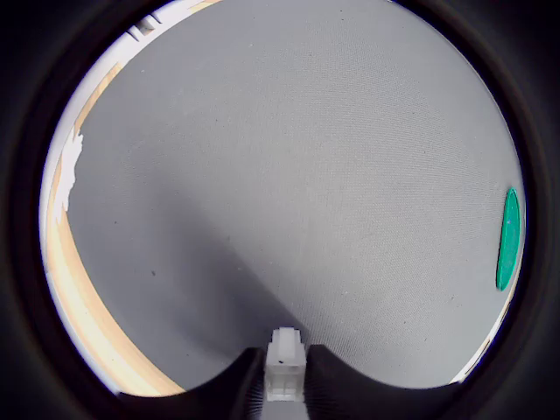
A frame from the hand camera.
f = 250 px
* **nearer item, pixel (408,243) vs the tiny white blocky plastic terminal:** the tiny white blocky plastic terminal
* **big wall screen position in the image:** not found
